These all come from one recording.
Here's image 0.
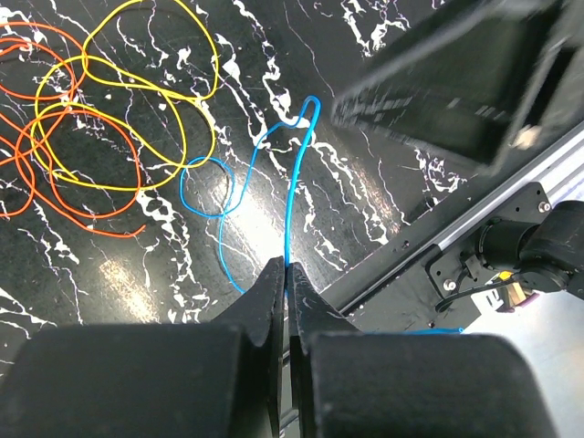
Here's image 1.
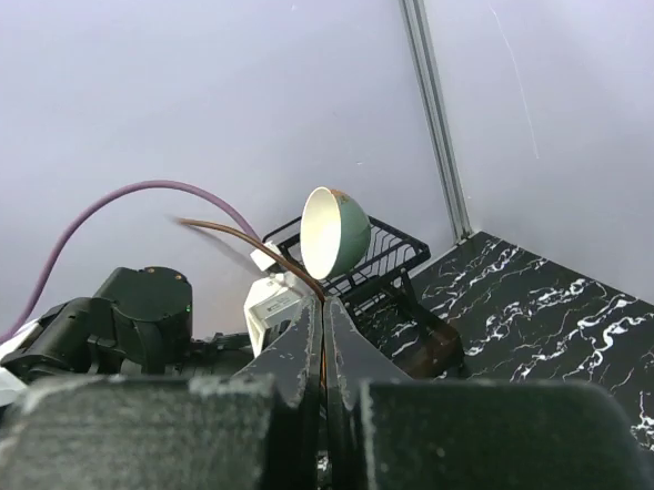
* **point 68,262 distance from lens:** 70.2 centimetres
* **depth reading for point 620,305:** 72.2 centimetres
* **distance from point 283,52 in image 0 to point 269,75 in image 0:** 2.9 centimetres
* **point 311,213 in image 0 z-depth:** 39.6 centimetres
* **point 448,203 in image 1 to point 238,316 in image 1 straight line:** 53.6 centimetres
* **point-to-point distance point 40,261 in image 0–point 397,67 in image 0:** 34.8 centimetres
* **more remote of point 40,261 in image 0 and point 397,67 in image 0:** Point 40,261 in image 0
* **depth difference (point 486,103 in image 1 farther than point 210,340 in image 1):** 40.6 centimetres
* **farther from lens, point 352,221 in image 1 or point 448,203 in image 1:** Point 448,203 in image 1
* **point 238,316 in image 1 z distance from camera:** 87.7 centimetres
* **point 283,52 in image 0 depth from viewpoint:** 37.3 centimetres
